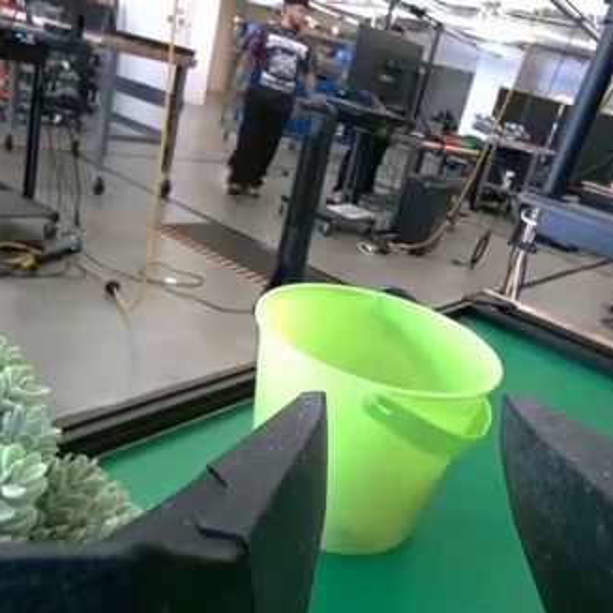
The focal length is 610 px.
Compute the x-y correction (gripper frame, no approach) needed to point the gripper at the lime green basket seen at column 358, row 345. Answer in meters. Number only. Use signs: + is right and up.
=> [-0.013, -0.112]
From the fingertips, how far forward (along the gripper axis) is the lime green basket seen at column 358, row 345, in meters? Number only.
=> 0.299
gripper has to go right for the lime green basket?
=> no
